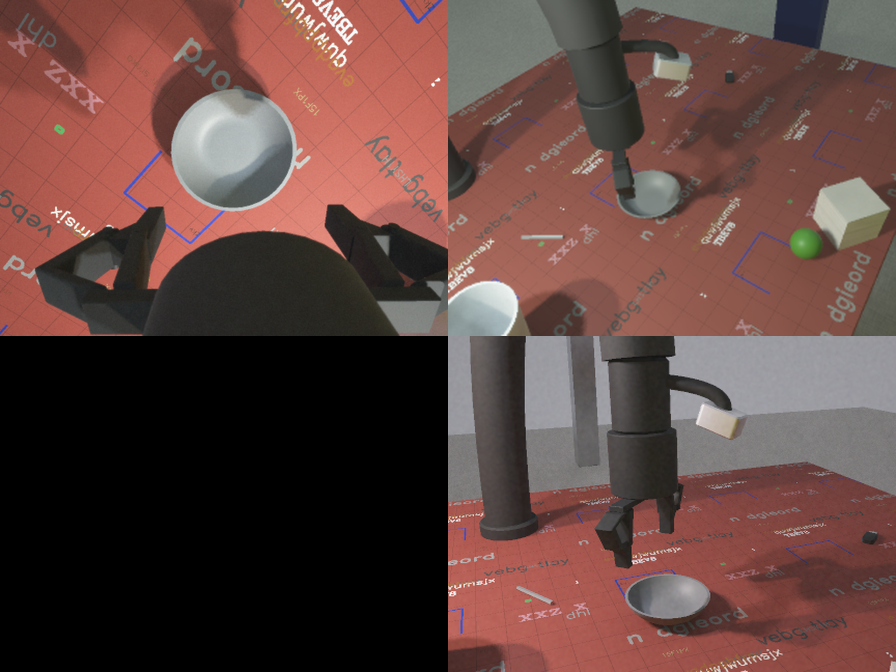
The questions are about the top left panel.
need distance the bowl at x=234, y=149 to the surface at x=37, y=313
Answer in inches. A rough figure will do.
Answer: 11in
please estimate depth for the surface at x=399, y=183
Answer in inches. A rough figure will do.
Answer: 9in
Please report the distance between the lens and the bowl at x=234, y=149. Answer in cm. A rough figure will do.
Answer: 21cm
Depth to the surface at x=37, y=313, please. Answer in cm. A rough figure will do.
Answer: 26cm
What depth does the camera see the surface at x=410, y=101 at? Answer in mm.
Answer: 206mm
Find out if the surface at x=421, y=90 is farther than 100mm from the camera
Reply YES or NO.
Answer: YES
